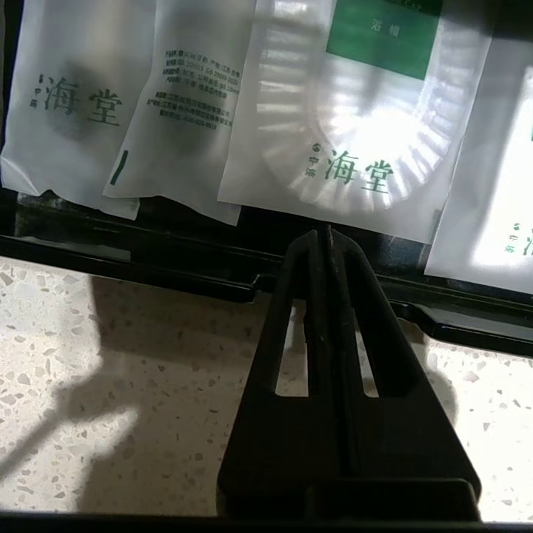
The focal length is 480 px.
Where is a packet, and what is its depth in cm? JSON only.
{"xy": [86, 38], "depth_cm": 12.8}
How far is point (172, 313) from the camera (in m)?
0.167
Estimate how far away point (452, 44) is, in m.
0.128
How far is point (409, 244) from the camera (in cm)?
14.1
